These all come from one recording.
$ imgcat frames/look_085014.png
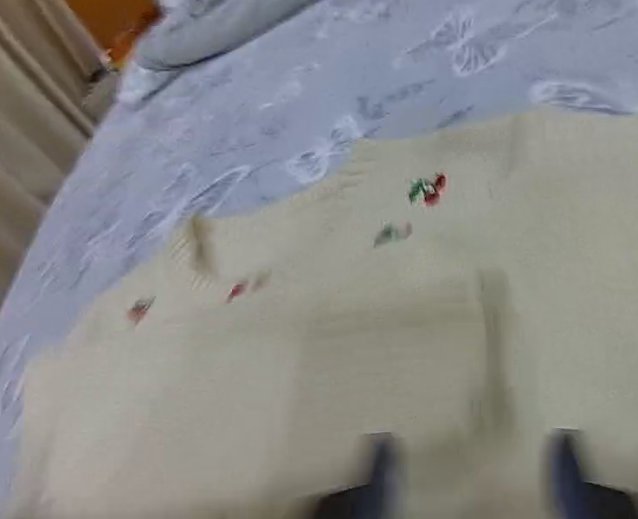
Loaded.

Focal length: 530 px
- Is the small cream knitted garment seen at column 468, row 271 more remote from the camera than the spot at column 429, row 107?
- no
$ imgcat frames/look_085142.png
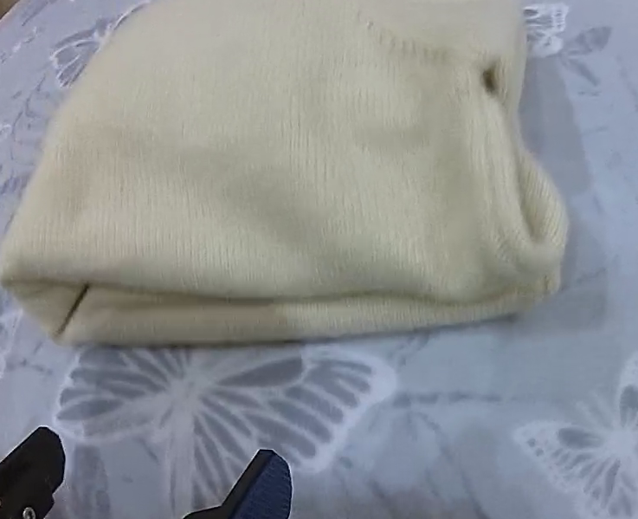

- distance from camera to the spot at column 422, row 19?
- 21.7 centimetres
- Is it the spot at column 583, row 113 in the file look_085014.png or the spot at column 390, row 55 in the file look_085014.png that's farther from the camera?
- the spot at column 390, row 55 in the file look_085014.png
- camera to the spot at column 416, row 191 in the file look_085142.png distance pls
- 19.2 centimetres
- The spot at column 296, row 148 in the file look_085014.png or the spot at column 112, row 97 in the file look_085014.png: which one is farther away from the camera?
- the spot at column 112, row 97 in the file look_085014.png
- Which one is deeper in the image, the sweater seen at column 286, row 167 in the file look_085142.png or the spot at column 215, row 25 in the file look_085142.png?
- the spot at column 215, row 25 in the file look_085142.png
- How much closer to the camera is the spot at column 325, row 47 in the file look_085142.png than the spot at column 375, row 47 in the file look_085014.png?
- 26.5 centimetres
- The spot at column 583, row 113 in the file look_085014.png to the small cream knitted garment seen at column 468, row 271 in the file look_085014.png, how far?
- 11.7 centimetres
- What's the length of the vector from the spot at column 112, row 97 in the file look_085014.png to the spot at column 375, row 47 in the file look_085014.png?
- 158.1 centimetres
